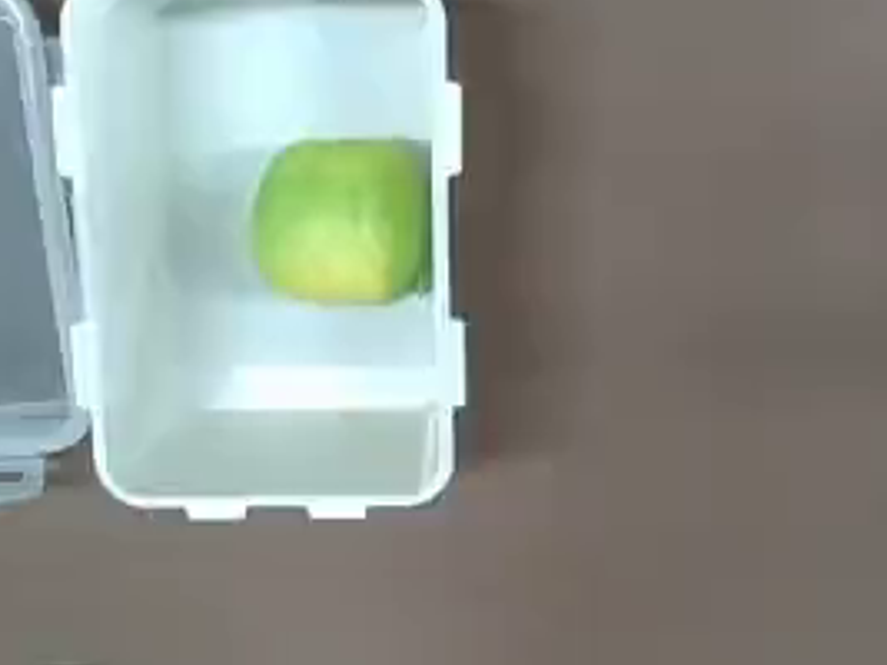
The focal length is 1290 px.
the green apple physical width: 7.4 cm.
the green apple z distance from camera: 53.2 cm.
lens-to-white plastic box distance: 58.2 cm.
